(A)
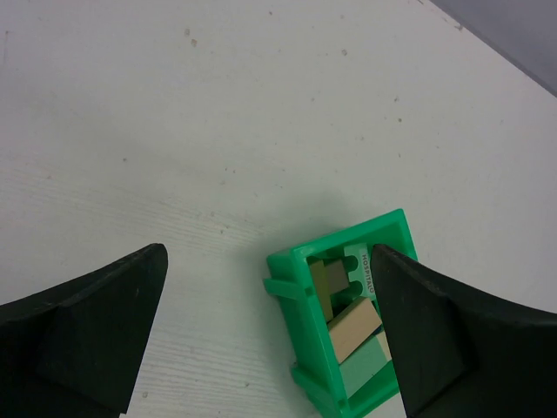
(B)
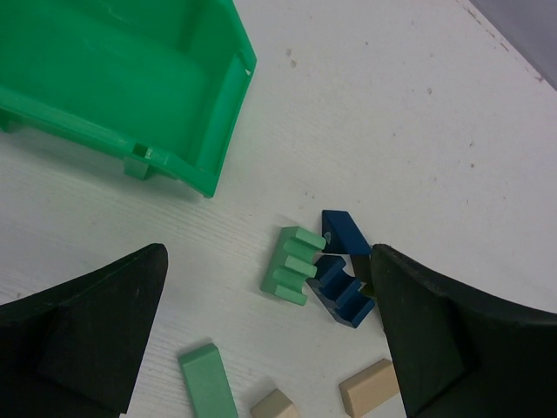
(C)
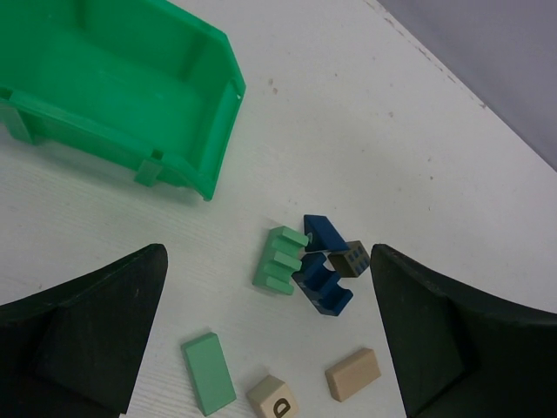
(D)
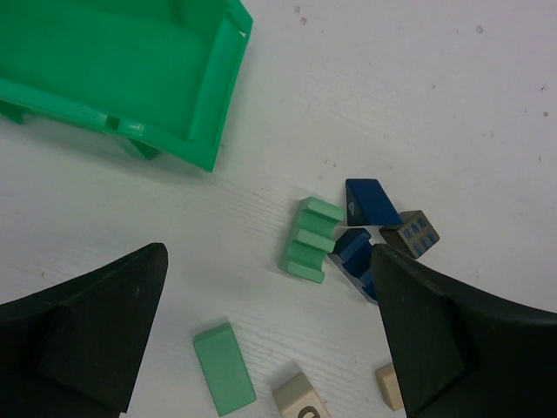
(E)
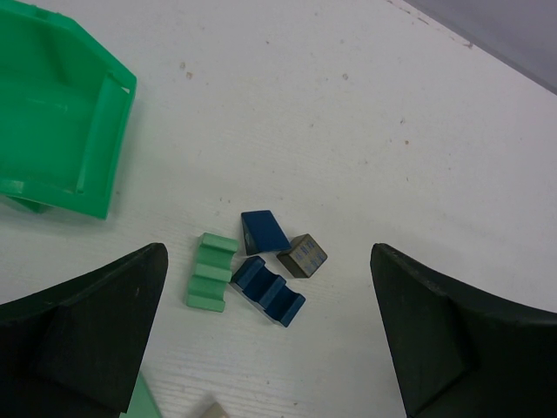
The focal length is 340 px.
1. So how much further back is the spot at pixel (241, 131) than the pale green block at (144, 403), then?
8.6 centimeters
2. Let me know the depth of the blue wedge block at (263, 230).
30.1 centimeters
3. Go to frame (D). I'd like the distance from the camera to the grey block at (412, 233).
27.0 centimeters
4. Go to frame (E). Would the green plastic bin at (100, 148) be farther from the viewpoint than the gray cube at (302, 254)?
No
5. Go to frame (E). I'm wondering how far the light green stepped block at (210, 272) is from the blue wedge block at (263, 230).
6.0 centimeters
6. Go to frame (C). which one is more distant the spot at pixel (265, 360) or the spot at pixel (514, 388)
The spot at pixel (265, 360)
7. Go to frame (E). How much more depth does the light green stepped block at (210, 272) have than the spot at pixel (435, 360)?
18.4 centimeters
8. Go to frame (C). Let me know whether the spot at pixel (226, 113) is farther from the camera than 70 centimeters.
No
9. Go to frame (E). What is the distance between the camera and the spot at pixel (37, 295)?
9.0 centimeters
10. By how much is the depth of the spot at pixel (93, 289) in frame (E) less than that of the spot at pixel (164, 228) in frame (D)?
16.5 centimeters
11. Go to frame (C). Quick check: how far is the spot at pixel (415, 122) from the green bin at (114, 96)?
39.4 centimeters
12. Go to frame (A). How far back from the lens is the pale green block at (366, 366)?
29.1 centimeters
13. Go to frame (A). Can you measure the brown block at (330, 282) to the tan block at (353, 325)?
4.2 centimeters
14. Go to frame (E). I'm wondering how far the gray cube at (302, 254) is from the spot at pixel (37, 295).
23.0 centimeters
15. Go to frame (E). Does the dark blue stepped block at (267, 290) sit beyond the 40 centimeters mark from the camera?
No
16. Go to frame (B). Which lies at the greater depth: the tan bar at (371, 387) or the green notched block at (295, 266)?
The tan bar
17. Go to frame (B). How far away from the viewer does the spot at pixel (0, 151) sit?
22.3 centimeters
